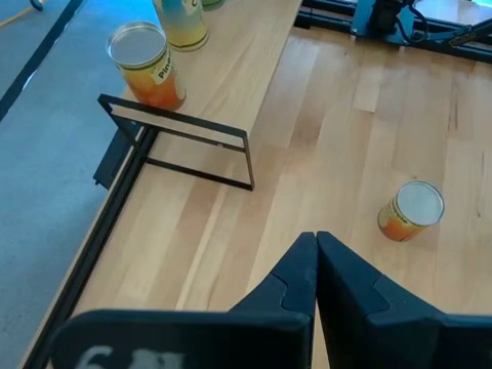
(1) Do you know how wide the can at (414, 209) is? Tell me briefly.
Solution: From the image, the width of the can at (414, 209) is estimated at 5.8 cm.
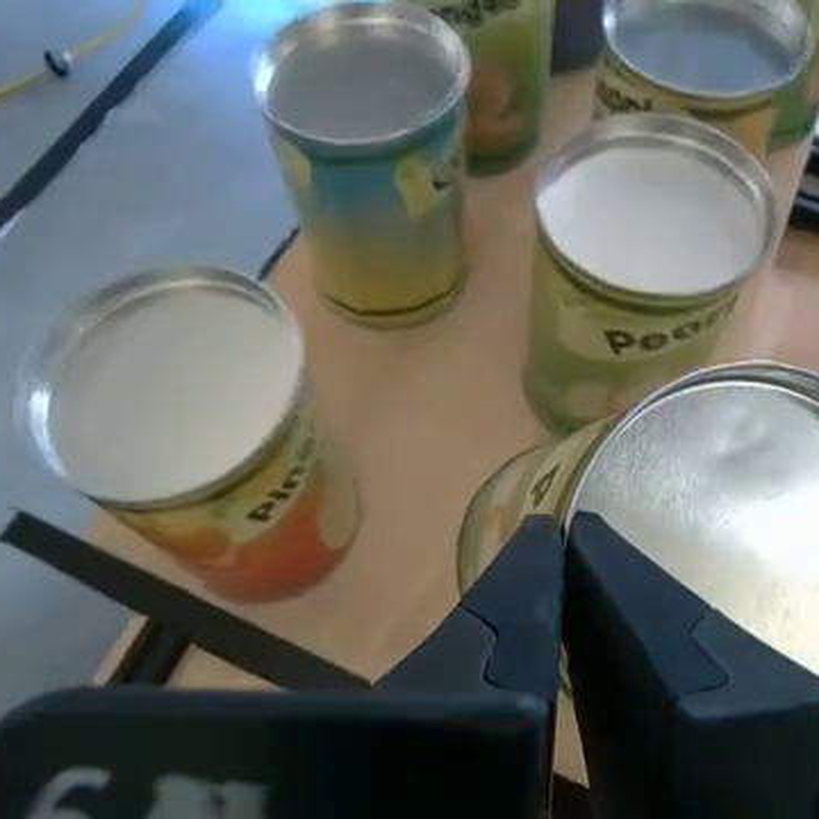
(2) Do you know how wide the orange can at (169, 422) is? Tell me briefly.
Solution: From the image, the width of the orange can at (169, 422) is estimated at 6.4 cm.
